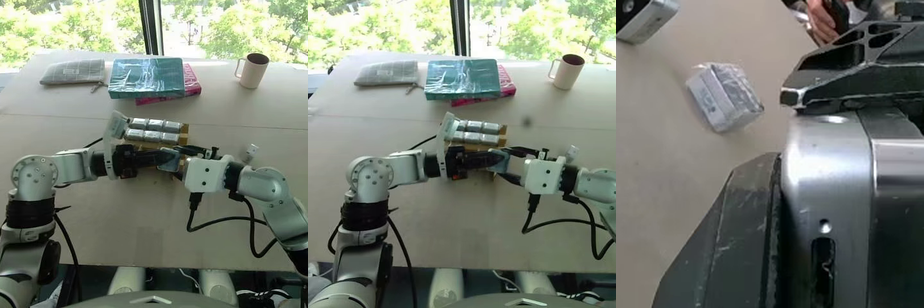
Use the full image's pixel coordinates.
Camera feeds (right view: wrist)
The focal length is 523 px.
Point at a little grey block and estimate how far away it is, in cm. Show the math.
Position in the image: (723, 97)
Opposite edges: (706, 62), (740, 126)
Apparent size = sqrt((740 - 706)^2 + (126 - 62)^2) = 72 px
Actual size ≈ 4.7 cm
Depth = focal length * actual size / apparent size = 523 * 4.7 / 72 = 34.1 cm
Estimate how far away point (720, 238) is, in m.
0.068
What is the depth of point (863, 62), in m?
0.107
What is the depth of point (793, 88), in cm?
9.7
